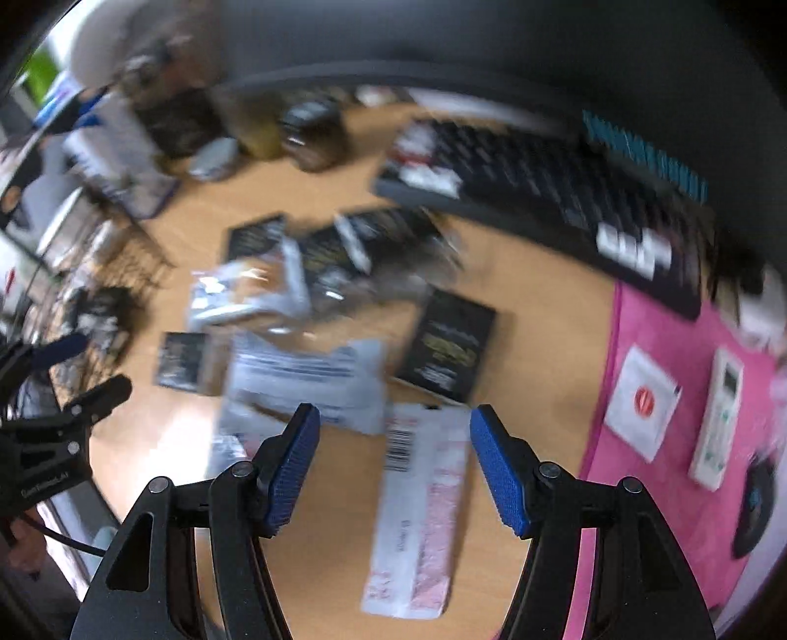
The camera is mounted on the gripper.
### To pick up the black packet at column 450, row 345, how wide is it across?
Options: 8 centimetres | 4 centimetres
4 centimetres

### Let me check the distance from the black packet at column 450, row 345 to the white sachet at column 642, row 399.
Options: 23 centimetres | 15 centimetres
15 centimetres

